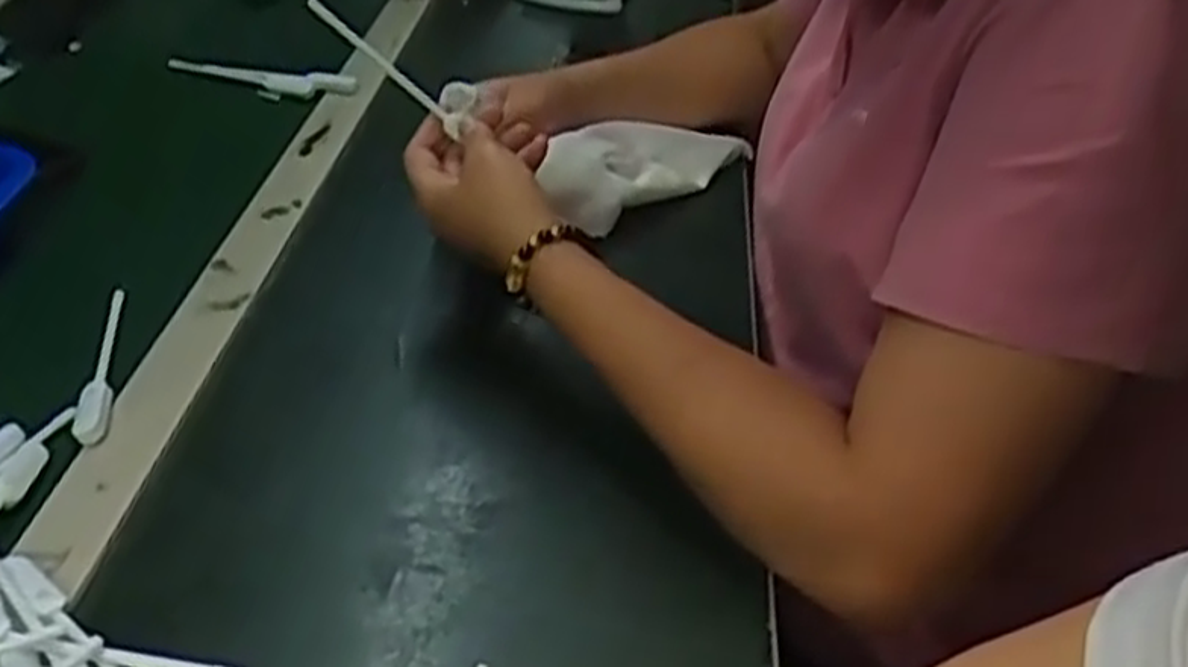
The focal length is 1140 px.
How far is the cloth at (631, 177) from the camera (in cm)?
78.6
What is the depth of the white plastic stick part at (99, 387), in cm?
61.7
